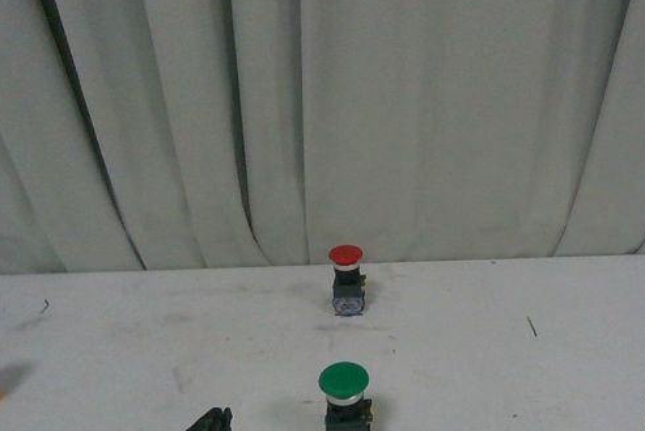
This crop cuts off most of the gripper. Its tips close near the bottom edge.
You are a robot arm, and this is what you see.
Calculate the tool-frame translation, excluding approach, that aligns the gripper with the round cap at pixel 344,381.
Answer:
left by 1.4 in and down by 7.3 in
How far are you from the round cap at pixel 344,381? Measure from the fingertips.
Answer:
11.7 in
